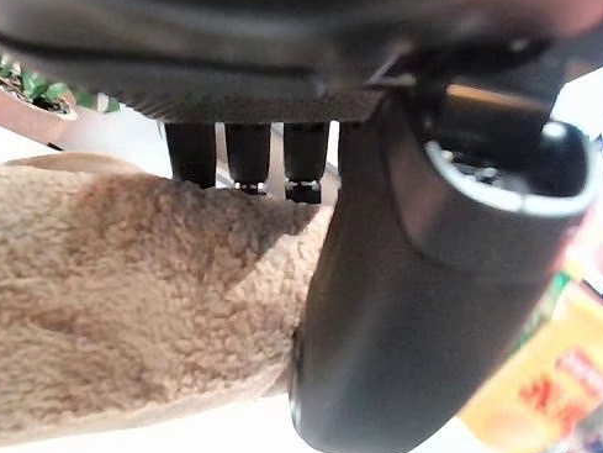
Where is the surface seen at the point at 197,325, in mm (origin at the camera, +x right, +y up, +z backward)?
(-27, -26, -97)

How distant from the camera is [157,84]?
0.061 metres

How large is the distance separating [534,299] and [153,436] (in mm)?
170

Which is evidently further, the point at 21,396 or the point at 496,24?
the point at 21,396

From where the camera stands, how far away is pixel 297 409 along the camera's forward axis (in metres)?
0.091

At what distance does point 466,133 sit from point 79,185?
10.4cm

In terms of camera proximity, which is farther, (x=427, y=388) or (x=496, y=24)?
(x=427, y=388)

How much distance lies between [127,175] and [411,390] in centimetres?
9.3

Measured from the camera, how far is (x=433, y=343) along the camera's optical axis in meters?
0.066

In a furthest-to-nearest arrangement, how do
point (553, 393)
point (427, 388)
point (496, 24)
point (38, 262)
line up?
point (553, 393), point (38, 262), point (427, 388), point (496, 24)

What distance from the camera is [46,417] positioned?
85 millimetres

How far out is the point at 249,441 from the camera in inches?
7.65

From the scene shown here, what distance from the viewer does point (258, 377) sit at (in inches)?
3.71

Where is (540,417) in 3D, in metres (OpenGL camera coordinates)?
(0.216, -0.173, -0.356)

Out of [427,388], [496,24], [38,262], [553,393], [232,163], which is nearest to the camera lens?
[496,24]

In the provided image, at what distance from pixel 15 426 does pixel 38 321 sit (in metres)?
0.024

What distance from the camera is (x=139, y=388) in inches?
3.44

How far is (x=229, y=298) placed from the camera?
100mm

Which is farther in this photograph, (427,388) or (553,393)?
(553,393)

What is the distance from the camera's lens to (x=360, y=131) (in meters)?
0.066

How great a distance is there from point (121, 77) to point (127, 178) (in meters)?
0.056

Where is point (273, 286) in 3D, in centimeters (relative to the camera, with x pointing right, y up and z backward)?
(-0.8, -1.6, -10.1)
